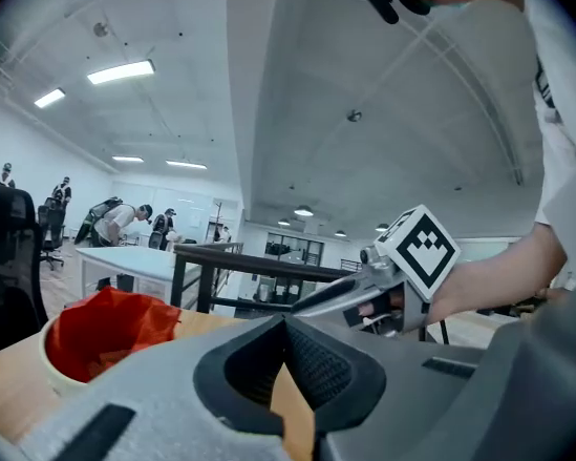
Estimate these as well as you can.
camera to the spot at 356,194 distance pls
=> roughly 4.97 meters
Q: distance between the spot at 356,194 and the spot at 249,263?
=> roughly 5.06 meters
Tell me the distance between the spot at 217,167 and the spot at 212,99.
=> roughly 2.38 meters
